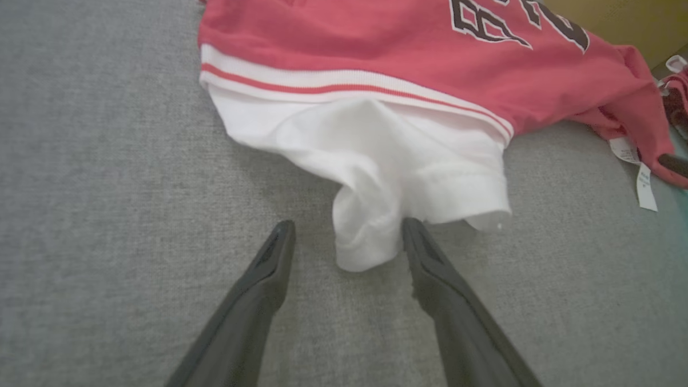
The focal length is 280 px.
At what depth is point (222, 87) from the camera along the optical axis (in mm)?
111

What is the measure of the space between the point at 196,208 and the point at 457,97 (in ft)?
0.432

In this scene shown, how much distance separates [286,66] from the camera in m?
0.130

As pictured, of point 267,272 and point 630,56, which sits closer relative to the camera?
point 267,272

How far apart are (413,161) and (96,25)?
6.13 inches

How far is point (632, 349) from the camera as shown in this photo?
0.447 ft

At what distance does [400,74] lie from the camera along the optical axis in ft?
0.469

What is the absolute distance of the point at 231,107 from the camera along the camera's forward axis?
0.112 m

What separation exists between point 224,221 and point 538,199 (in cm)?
16.4

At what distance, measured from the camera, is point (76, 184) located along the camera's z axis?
92mm

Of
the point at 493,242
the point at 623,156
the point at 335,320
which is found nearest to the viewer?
the point at 335,320

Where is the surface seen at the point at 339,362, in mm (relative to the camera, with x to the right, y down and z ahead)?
(-1, 58, 92)

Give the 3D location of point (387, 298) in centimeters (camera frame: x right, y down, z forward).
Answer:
(1.7, 4.1, 10.6)

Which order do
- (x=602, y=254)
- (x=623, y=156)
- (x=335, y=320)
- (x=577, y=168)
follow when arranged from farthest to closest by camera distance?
(x=623, y=156)
(x=577, y=168)
(x=602, y=254)
(x=335, y=320)

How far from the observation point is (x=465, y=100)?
14.3 cm

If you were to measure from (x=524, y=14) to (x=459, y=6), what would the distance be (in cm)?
6.5

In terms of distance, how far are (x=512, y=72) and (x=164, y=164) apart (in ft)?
0.655

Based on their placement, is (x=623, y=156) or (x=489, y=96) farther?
(x=623, y=156)

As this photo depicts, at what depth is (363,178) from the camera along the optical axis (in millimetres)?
90

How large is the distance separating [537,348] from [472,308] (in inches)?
3.37

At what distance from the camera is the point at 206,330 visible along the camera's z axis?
0.062 meters

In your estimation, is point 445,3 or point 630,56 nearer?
point 445,3

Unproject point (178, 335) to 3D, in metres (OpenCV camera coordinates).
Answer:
(-0.050, 0.043, 0.082)
